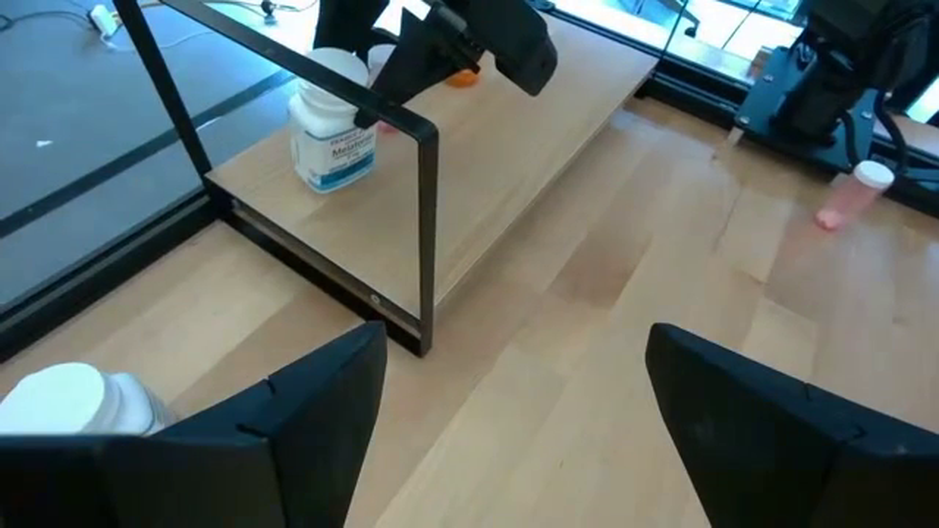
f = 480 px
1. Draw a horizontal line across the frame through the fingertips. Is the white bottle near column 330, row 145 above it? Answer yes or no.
Yes.
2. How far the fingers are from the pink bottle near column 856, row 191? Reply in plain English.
I'd put it at 43.8 cm.
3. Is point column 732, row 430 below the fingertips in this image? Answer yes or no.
Yes.
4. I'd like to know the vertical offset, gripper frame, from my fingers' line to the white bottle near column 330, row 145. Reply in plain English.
2.6 cm up in the tool frame.
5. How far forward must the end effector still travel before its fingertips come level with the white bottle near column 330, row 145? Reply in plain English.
20.6 cm ahead.
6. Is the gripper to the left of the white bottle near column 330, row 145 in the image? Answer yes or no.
No.
